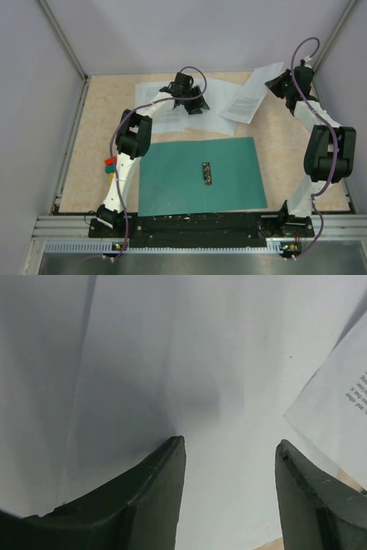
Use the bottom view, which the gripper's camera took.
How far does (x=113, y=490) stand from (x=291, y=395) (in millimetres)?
122

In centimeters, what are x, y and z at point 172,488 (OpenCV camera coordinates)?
(-0.3, 2.6, 11.9)

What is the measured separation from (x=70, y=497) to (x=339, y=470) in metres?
0.170

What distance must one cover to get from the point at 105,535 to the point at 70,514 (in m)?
0.018

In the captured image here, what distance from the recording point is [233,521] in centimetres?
20.1

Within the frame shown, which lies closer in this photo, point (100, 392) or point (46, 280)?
point (46, 280)

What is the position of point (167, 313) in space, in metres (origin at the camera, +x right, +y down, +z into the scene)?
(-0.005, -0.035, 0.125)

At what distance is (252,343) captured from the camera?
6.05 inches

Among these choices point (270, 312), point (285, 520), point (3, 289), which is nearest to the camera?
point (3, 289)

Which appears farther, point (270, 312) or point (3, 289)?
point (270, 312)

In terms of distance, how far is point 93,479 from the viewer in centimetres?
13.6

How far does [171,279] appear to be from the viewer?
12.0cm

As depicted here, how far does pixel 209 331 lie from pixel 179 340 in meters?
0.014

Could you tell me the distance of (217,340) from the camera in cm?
14.2

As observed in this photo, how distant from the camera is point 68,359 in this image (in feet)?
0.370

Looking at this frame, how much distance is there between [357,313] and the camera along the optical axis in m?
0.189

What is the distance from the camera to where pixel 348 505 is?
75mm

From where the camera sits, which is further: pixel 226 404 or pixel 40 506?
pixel 226 404

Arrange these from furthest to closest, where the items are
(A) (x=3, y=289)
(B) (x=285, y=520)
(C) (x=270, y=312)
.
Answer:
(C) (x=270, y=312) > (B) (x=285, y=520) > (A) (x=3, y=289)

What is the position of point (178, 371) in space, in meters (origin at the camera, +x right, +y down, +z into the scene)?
(-0.001, -0.016, 0.138)

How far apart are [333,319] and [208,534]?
13.6 cm

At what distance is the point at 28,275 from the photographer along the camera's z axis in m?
0.098

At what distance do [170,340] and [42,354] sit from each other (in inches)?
1.70
